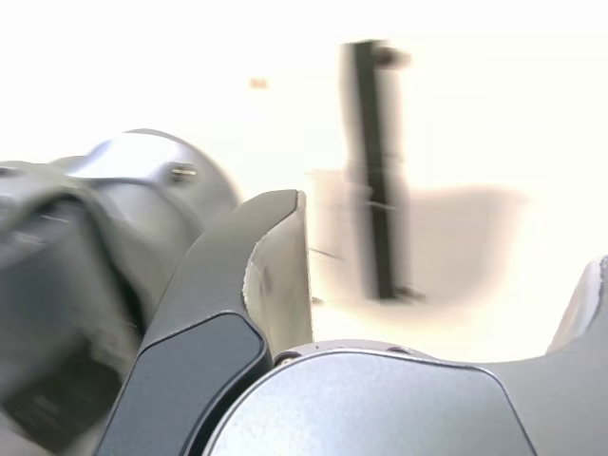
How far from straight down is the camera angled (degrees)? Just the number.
32
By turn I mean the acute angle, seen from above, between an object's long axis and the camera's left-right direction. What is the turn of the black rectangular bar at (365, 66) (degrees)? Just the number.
80
